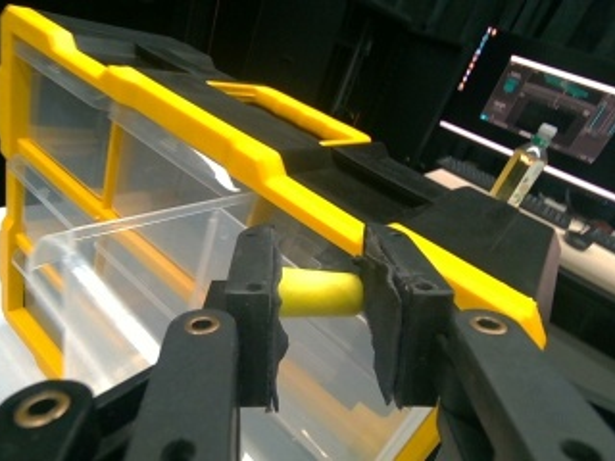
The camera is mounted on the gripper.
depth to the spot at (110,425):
6 centimetres
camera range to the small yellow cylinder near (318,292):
9 centimetres
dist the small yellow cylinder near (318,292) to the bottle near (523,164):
124 centimetres
